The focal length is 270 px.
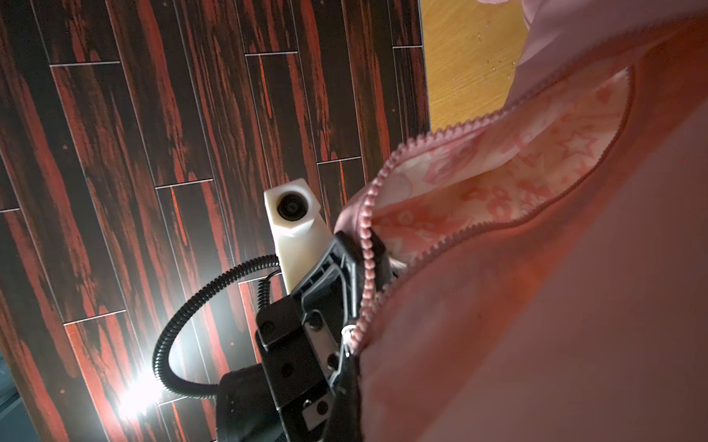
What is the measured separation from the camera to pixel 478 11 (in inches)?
16.31

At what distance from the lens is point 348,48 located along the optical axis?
0.609m

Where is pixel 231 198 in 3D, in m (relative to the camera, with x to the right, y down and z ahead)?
(-0.272, -0.048, 0.598)

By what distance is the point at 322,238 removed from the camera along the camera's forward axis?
18.9 cm

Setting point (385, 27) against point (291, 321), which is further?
point (385, 27)

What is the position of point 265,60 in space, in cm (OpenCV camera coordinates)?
(-18.9, -32.4, 57.2)

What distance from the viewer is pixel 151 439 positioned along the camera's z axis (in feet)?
2.106

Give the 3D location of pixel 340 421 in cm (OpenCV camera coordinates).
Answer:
(-0.3, 4.4, 6.3)

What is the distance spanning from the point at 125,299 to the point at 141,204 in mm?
196

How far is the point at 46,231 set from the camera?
20.80 inches

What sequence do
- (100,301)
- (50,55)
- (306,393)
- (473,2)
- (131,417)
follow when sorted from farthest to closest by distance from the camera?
1. (131,417)
2. (100,301)
3. (50,55)
4. (473,2)
5. (306,393)

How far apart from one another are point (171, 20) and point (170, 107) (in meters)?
0.153

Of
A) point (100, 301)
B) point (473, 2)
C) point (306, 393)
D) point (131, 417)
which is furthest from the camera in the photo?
point (131, 417)

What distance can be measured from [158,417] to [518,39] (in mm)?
991

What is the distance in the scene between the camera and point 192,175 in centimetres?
57.3

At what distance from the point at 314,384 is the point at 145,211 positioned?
600 mm

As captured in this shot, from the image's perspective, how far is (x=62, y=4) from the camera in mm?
483

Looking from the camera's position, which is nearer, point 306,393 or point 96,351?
point 306,393

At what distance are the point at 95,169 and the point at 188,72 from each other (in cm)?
25.5

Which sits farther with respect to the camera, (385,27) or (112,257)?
(385,27)

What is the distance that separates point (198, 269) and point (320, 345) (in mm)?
568

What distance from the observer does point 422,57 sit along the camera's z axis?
65.7 cm

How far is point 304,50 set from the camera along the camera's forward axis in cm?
58.8
